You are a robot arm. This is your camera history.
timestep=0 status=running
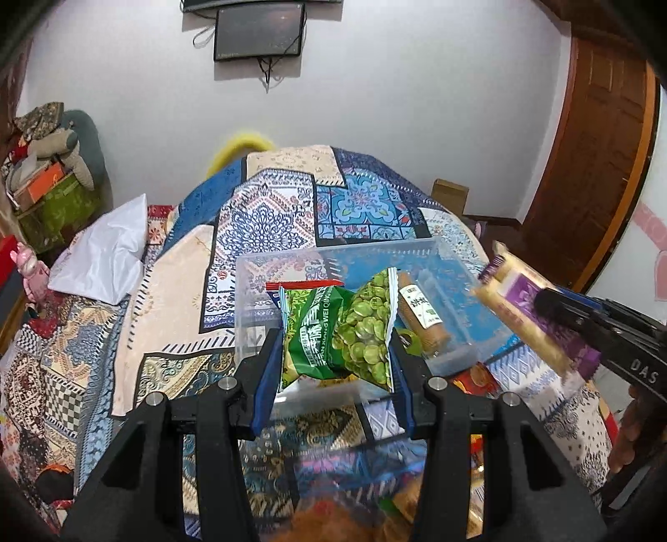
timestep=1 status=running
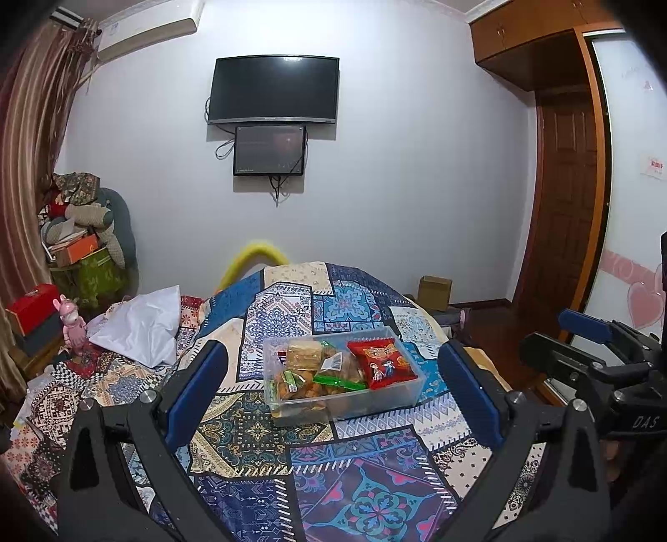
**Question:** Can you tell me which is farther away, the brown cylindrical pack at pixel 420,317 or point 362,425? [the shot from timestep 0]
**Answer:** The brown cylindrical pack at pixel 420,317.

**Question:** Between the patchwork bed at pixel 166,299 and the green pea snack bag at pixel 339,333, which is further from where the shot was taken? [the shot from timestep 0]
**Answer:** The patchwork bed.

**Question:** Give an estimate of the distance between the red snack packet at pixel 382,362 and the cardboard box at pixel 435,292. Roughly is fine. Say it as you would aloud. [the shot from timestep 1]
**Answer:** One hundred twenty centimetres.

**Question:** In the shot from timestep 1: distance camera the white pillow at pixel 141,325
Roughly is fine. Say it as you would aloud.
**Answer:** Seventy-three centimetres.

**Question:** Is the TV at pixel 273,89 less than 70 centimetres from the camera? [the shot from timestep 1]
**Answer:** No.

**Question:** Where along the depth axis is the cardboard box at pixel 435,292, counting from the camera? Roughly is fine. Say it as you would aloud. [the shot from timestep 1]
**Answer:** One hundred forty-six centimetres.

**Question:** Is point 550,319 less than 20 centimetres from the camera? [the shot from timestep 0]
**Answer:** Yes.

